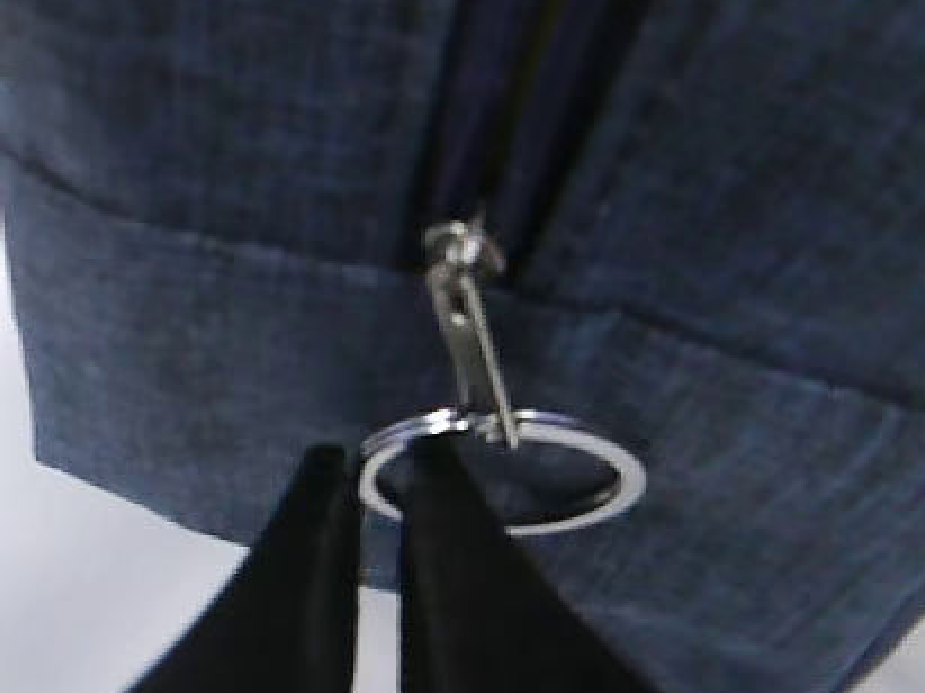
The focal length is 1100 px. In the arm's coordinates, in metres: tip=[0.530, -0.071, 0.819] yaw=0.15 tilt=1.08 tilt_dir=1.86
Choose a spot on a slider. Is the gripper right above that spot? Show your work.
Slider: pixel (453, 253)
Where the gripper would land: (464, 689)
Gap right in the image: about 0.017 m
Gap up in the image: about 0.004 m
Image right, in the arm's axes = (cos(yaw), sin(yaw)) = (cos(0.15), sin(0.15)) = (0.989, 0.149)
Image up, in the arm's axes = (-sin(yaw), cos(yaw)) = (-0.149, 0.989)
Move = gap right * image right + gap up * image up = 0.017 * (0.989, 0.149) + 0.004 * (-0.149, 0.989) = (0.016, 0.006) m
New position = tip + move = (0.530, -0.071) + (0.016, 0.006) = (0.546, -0.065) m
Length of the move = sqrt(0.016^2 + 0.006^2) = 0.017 m
Lined up (within 0.02 m)? 0.017 < 0.02, so yes
